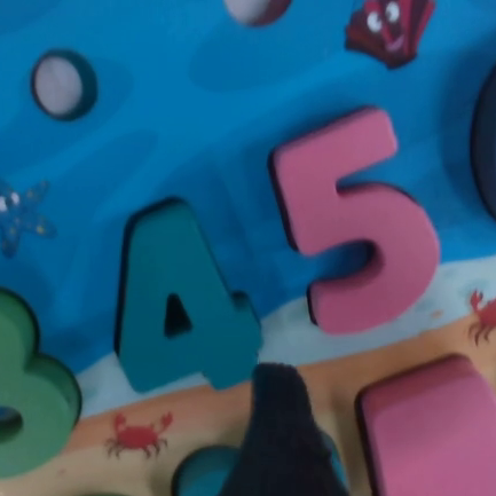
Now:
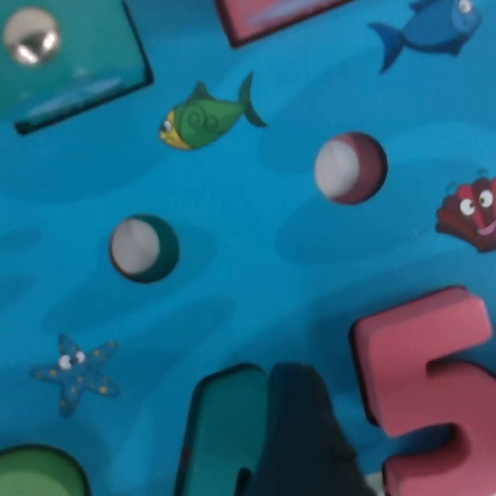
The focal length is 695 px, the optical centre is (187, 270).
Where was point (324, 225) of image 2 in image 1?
[236, 51]
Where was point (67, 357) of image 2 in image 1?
[2, 199]
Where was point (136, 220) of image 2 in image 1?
[55, 57]
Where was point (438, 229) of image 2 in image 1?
[347, 47]
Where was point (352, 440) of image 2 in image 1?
[277, 266]
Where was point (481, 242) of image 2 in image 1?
[390, 58]
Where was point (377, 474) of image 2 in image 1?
[303, 299]
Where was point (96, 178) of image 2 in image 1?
[11, 16]
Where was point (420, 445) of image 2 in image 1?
[343, 267]
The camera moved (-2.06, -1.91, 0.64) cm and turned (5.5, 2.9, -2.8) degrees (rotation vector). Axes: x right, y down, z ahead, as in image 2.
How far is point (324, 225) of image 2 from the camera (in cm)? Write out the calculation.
In image 1: (236, 51)
Lens distortion: small
With the camera's turn undone = (236, 51) rotated by (-5.5, -2.9, 2.8) degrees = (209, 125)
Shift in x = 209 − 324 = -115 px
Pixels from centre = 209 − 187 = 22 px
Depth = (focal length × move right − pixels from centre × move ahead) / shift = (695 × (-2.06) − 22 × 0.64) / (-115) = (-1431.7 − 14.08) / (-115) = -1445.78 / (-115) = 12.6 cm
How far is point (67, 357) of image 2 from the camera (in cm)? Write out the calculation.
In image 1: (2, 199)
Lens distortion: small
With the camera's turn undone = (2, 199) rotated by (-5.5, -2.9, 2.8) degrees = (-33, 256)
Shift in y = 256 − 357 = -101 px
Pixels from centre = 256 − 270 = -14 px
Depth = (focal length × move down − pixels from centre × move ahead) / shift = (695 × (-1.91) − (-14) × 0.64) / (-101) = (-1327.45 − (-8.96)) / (-101) = -1318.49 / (-101) = 13.1 cm
